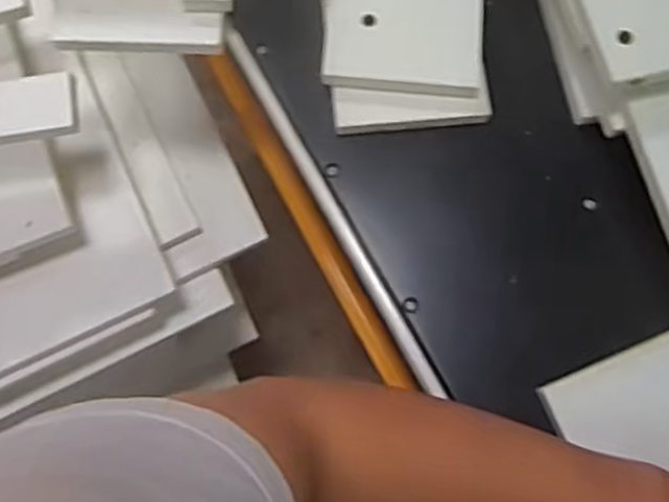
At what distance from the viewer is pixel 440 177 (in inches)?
24.02

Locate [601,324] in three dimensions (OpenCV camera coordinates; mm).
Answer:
(209, 56, 591)

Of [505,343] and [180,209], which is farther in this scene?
[180,209]

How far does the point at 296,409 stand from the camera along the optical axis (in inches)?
15.88

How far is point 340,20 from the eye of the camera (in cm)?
58.9

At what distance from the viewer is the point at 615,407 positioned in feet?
1.783

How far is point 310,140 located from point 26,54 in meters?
0.325

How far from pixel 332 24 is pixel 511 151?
0.587ft

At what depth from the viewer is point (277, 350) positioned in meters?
1.456

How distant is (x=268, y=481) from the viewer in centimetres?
30.9

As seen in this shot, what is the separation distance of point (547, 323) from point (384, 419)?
0.794ft

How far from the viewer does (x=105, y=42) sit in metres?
0.620

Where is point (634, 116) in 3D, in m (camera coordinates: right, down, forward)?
(0.229, -0.103, 0.560)

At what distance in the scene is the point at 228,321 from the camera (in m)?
0.997

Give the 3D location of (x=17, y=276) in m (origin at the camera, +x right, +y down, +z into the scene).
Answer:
(-0.303, 0.022, 0.729)

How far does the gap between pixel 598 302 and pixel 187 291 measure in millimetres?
411

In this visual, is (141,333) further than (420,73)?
Yes

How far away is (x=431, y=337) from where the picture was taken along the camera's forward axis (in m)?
0.602

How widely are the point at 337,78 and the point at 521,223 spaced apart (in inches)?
7.45

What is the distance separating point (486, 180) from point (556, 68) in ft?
0.379

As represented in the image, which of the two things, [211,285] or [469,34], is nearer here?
[469,34]
